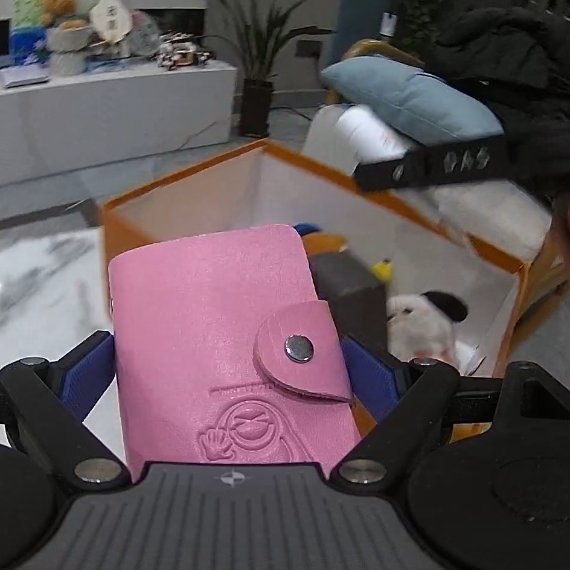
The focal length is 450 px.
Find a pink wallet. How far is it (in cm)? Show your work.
Pixel: (225, 348)
Endpoints: (116, 371), (340, 343)
Size in pixels = sqrt((340 - 116)**2 + (371 - 343)**2) = 226 px
True size ~ 6.6 cm
Distance = focal length * true size / size in pixels = 450 * 6.6 / 226 = 13.1 cm
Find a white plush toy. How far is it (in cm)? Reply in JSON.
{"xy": [418, 323], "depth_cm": 32.1}
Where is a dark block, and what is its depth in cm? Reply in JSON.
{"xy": [352, 293], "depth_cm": 26.3}
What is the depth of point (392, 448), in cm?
6.5
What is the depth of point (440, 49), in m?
0.824
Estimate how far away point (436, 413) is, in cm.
7.5
